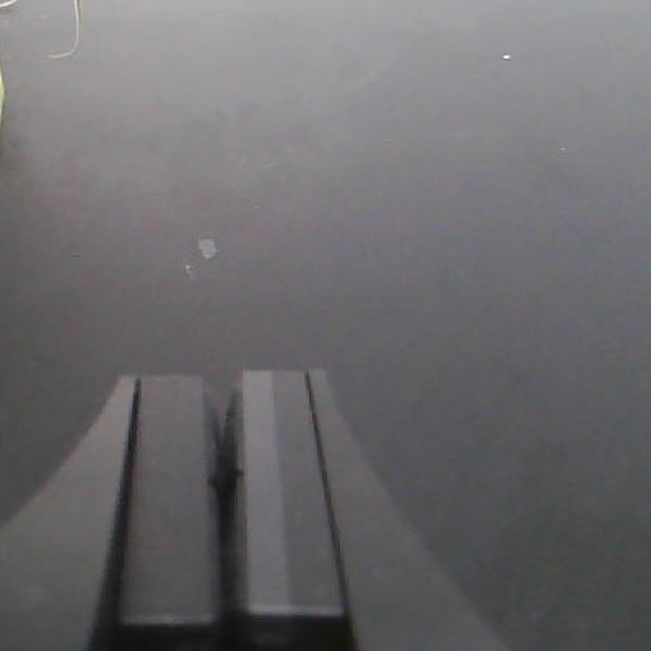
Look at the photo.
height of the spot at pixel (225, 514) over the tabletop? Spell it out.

six inches

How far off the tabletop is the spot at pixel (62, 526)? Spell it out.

six inches

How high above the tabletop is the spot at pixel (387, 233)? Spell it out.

zero inches

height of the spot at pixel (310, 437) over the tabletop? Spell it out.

six inches

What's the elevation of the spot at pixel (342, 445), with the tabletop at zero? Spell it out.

six inches

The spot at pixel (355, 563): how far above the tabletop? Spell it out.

six inches

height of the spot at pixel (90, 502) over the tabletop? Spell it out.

six inches

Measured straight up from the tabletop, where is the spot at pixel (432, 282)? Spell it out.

zero inches

